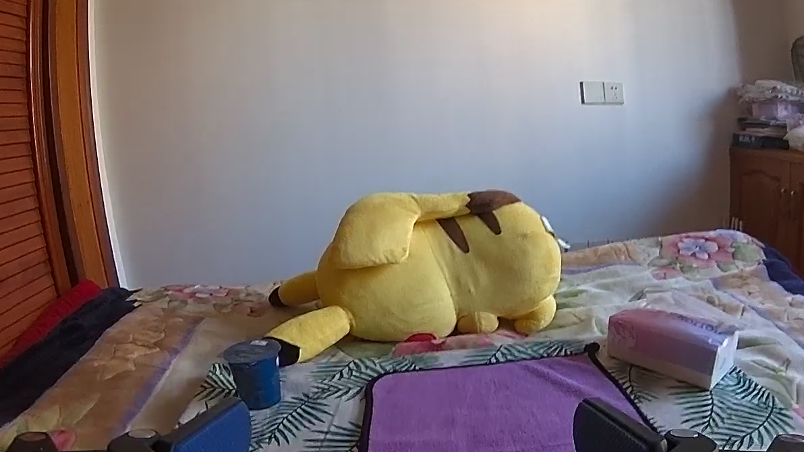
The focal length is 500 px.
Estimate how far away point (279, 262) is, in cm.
176.3
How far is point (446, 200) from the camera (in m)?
0.750
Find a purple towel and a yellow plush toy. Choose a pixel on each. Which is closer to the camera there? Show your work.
Purple towel: at (457, 435), depth ≈ 46.0 cm
Yellow plush toy: at (409, 264), depth ≈ 71.4 cm
Compare the depths: 46.0 < 71.4
Closer to the camera: purple towel
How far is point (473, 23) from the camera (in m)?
1.541
